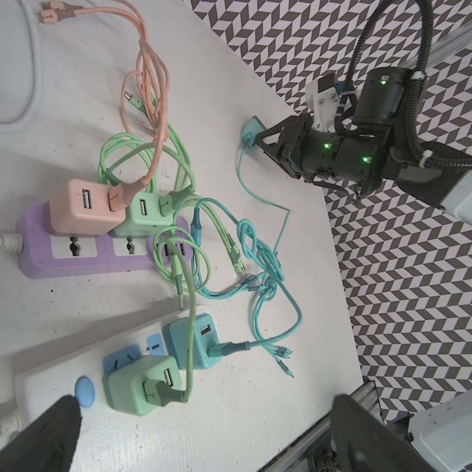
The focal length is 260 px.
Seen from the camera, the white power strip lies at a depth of 0.178 metres.
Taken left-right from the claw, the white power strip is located 0.103 metres left.
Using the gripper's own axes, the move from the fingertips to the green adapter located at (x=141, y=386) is 0.039 metres left, 0.063 metres down and 0.061 metres forward.
